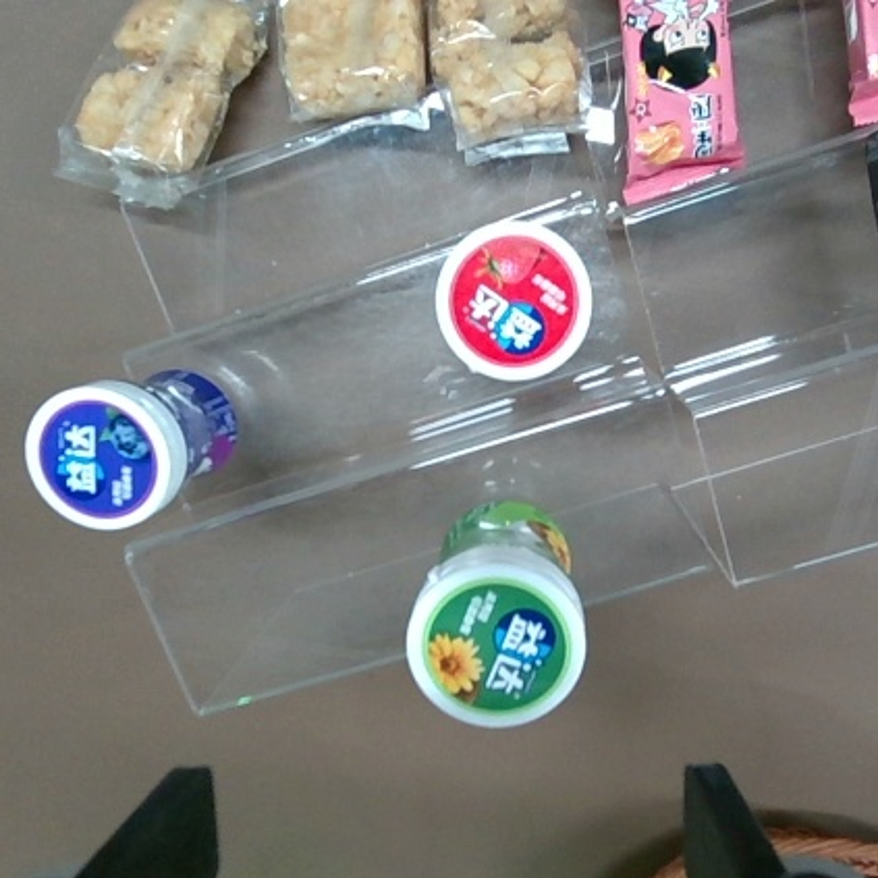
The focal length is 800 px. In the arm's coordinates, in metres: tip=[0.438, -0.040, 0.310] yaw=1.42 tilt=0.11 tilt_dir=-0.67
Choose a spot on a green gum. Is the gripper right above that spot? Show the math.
Green gum: at (499, 634)
Where the gripper would land: (491, 612)
Offset right in the picture: about 0.002 m
Offset up in the picture: about -0.007 m
Picture right, in the arm's axes = (cos(yaw), sin(yaw)) = (cos(1.42), sin(1.42)) = (0.150, 0.989)
Picture up, in the arm's axes = (-sin(yaw), cos(yaw)) = (-0.989, 0.150)
Move = offset right * picture right + offset up * picture up = 0.002 * (0.150, 0.989) + (-0.007) * (-0.989, 0.150) = (0.007, 0.001) m
Target = tip + move = (0.438, -0.040) + (0.007, 0.001) = (0.445, -0.039) m
Length of the move = sqrt(0.007^2 + 0.001^2) = 0.007 m
Lined up (within 0.02 m)? 0.007 < 0.02, so yes
